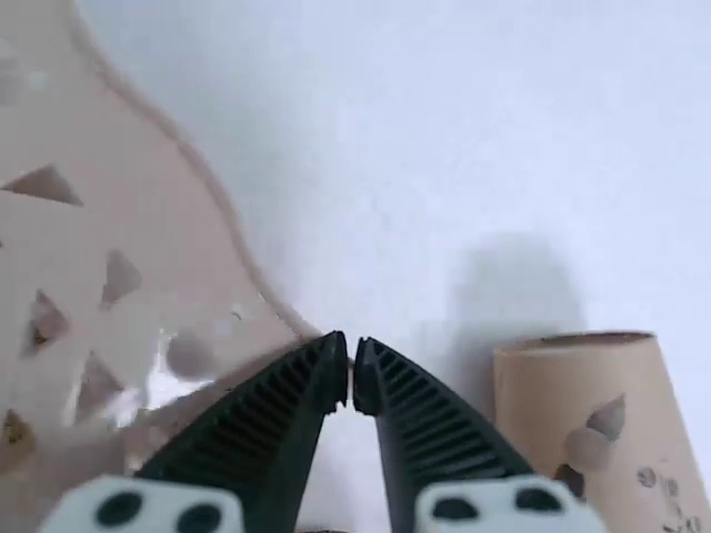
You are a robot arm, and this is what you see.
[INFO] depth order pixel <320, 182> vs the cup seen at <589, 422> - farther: Pixel <320, 182>
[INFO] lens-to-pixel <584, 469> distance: 14.5cm
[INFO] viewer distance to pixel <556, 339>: 18.0cm
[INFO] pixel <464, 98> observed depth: 18.8cm
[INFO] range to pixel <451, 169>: 18.9cm
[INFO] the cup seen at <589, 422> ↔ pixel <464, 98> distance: 11.9cm
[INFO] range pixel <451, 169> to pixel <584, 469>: 10.9cm
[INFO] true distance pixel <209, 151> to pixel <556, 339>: 13.9cm
